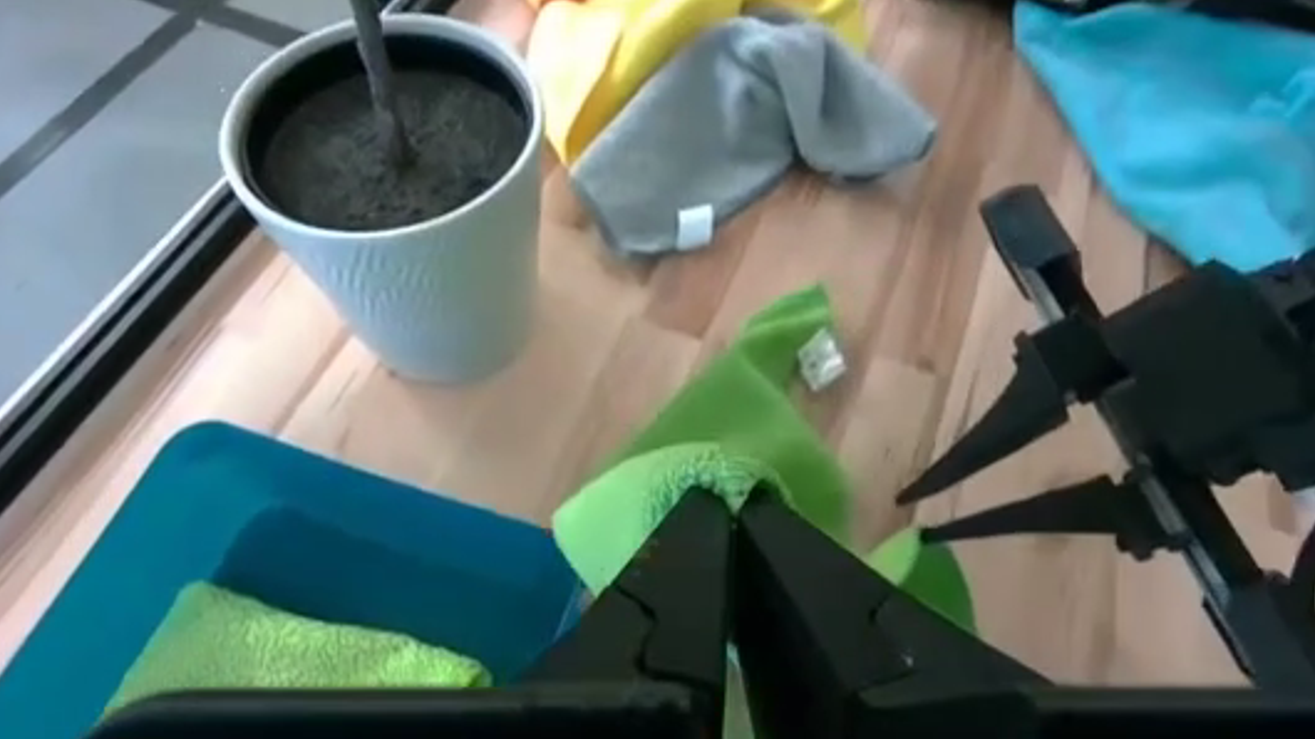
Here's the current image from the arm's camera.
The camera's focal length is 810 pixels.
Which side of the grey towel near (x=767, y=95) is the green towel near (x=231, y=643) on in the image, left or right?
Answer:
left
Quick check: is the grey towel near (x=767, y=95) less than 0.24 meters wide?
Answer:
Yes.
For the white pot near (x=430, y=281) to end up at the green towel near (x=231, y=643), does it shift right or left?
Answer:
left
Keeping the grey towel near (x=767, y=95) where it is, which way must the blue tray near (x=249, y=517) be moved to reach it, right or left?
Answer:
right
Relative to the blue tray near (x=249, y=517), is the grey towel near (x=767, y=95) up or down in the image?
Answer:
up
